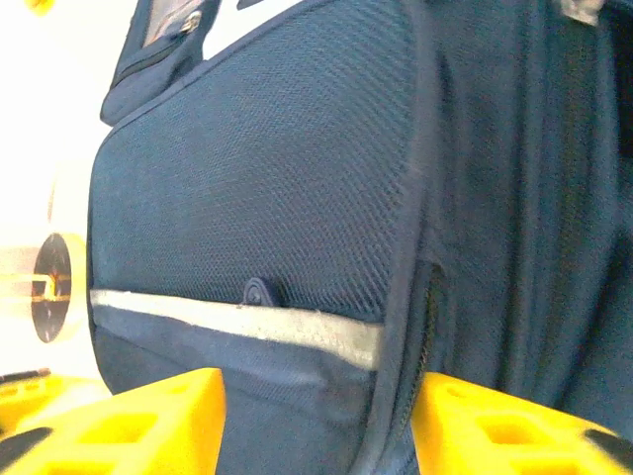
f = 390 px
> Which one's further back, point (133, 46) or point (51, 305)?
point (51, 305)
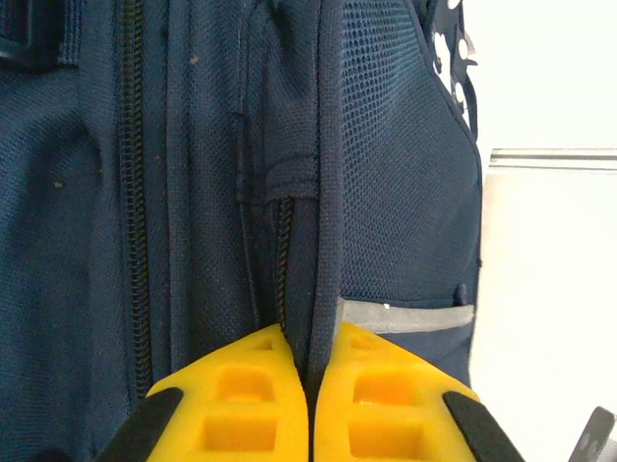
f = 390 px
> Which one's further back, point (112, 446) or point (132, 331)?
point (132, 331)
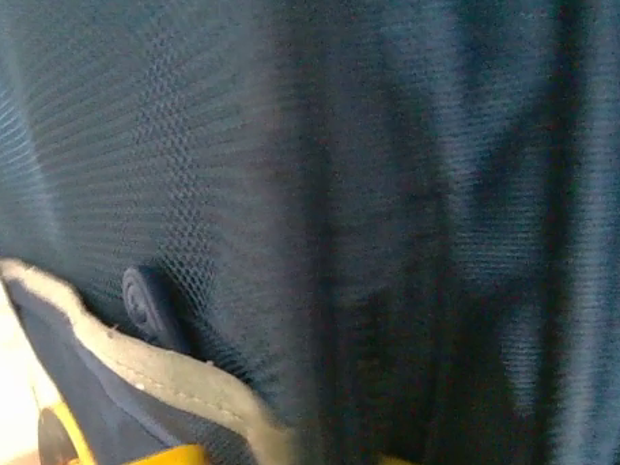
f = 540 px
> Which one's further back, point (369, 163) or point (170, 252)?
point (170, 252)
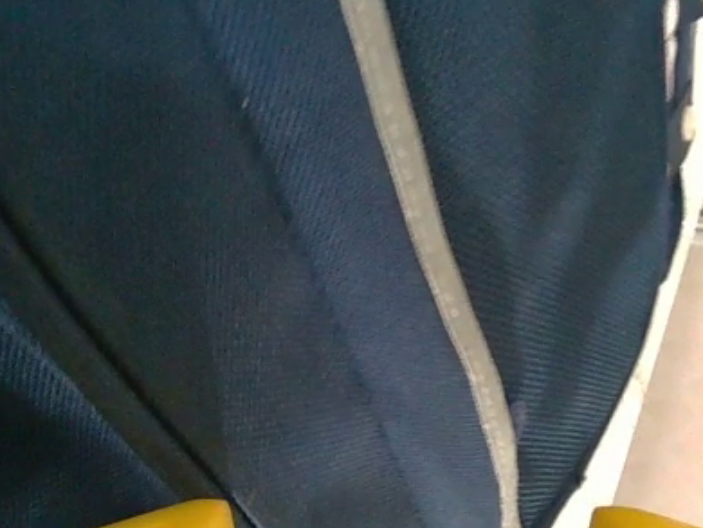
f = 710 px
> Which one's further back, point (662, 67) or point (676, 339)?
point (676, 339)
